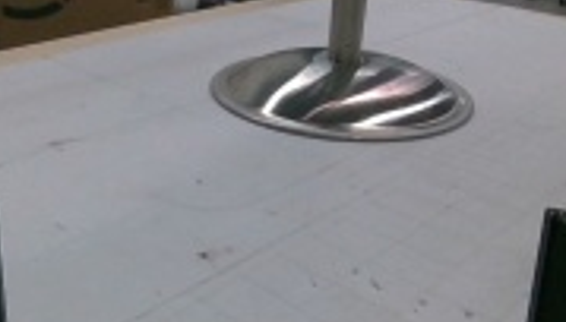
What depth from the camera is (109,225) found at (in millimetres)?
257

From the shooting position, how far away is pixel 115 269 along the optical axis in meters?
0.231

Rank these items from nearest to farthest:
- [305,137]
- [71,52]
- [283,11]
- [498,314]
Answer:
[498,314]
[305,137]
[71,52]
[283,11]

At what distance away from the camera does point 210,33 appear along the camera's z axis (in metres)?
0.521

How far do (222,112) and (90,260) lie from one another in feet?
0.512

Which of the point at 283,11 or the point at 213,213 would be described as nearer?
the point at 213,213

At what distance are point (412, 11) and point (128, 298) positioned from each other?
46.8 centimetres

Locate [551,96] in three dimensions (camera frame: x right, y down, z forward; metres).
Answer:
(0.158, -0.037, 0.435)

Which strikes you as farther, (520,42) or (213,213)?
(520,42)

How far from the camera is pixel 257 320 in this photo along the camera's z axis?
0.213 m

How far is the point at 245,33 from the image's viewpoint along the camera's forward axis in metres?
0.527

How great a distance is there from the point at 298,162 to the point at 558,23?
0.376 metres

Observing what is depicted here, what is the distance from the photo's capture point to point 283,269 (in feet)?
0.788

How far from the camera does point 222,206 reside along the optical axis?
278 millimetres

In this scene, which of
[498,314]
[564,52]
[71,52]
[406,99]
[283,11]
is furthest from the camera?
[283,11]

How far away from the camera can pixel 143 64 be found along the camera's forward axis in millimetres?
438

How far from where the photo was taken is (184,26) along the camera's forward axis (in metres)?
0.529

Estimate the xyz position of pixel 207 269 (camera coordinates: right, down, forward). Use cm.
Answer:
(-2.7, 3.8, 23.6)

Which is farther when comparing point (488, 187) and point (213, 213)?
point (488, 187)

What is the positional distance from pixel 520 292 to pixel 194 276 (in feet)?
0.363

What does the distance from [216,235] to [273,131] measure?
0.351 feet

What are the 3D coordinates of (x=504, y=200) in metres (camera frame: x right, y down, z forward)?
(0.092, 0.017, 0.303)

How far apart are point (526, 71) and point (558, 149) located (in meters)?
0.133
